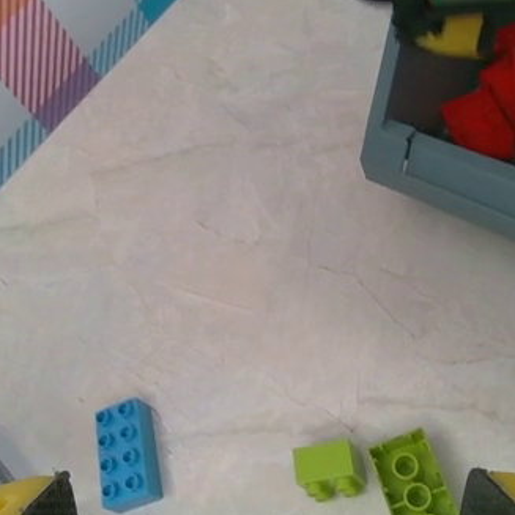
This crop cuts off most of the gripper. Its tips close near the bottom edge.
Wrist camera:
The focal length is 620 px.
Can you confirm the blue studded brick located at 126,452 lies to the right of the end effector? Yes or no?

No.

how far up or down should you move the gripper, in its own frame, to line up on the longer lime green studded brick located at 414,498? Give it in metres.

0.167 m down.

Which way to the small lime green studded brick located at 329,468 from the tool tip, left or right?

Right.

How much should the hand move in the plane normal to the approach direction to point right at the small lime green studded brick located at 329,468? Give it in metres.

0.035 m to the right and 0.160 m down.

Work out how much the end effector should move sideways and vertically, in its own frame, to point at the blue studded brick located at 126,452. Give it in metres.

0.083 m to the left and 0.196 m down.

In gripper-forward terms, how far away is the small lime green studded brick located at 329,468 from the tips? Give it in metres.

0.175 m.

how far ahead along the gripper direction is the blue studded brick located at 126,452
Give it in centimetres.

22.5 cm.

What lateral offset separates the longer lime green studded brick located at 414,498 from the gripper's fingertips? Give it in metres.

0.077 m to the right.

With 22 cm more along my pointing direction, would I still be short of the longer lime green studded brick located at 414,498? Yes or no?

No.

